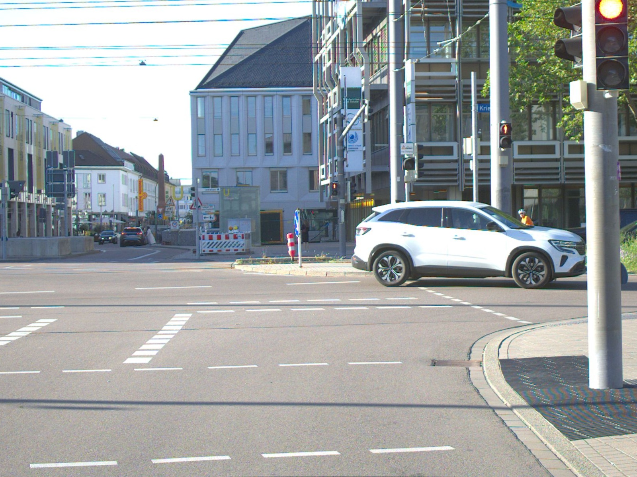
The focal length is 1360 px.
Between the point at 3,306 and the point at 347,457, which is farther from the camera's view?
the point at 3,306

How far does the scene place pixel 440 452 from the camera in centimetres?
867

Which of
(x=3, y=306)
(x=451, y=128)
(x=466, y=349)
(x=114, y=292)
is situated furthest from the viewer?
(x=451, y=128)

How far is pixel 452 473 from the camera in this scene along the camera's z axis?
26.4 feet

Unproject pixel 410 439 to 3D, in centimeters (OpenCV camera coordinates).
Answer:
(62, 134, 917)

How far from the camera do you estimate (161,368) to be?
13.3 metres

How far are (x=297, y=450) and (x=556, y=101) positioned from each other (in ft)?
172

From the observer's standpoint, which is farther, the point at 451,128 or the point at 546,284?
the point at 451,128

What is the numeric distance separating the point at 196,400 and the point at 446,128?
204 ft

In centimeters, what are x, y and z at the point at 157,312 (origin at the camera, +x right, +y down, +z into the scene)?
(-241, 110, 2047)

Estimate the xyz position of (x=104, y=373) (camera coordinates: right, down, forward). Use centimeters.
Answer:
(-201, 126, 1286)

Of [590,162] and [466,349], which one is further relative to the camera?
[590,162]

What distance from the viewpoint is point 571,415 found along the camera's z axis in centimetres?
1022

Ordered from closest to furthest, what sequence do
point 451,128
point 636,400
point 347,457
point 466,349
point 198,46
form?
point 347,457 → point 636,400 → point 466,349 → point 198,46 → point 451,128

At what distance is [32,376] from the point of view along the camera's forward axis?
12663 millimetres

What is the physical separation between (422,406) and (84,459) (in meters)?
3.32

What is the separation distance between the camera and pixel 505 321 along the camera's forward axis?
1891cm

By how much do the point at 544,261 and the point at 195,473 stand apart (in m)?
17.7

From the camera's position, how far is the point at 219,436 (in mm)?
9333

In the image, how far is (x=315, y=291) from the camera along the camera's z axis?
24952mm

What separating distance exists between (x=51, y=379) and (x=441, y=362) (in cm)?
389

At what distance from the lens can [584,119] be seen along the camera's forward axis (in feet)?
239

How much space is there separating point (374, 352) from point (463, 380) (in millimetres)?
2422
